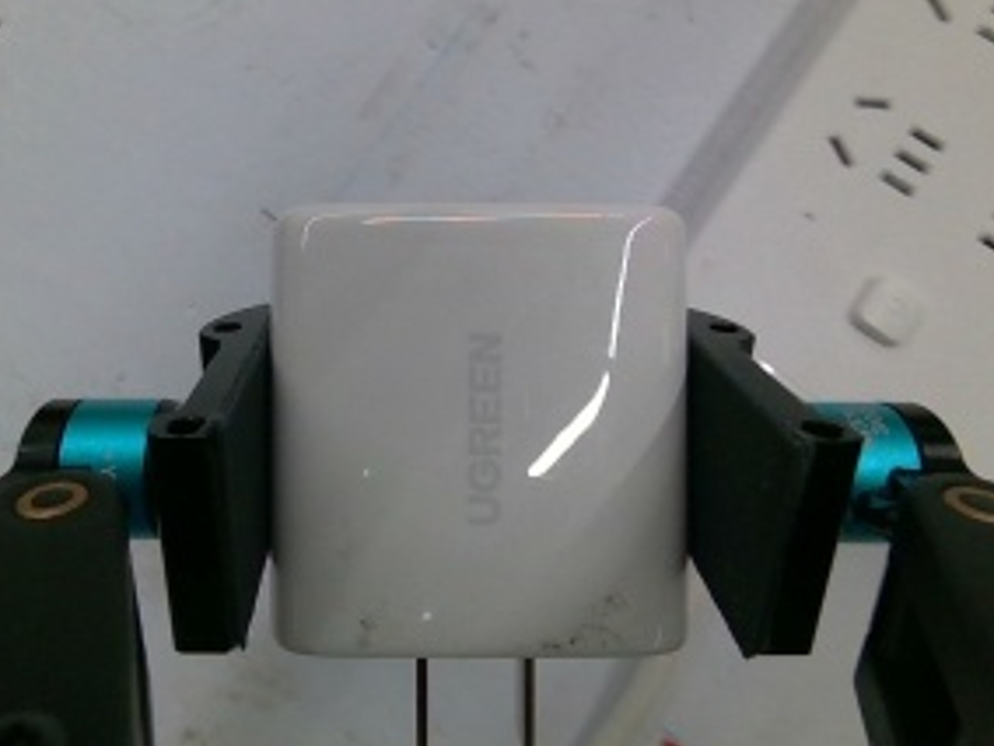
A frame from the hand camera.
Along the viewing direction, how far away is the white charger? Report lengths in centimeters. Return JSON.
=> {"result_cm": 9.2}
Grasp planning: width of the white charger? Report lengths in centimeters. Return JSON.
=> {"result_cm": 5.0}
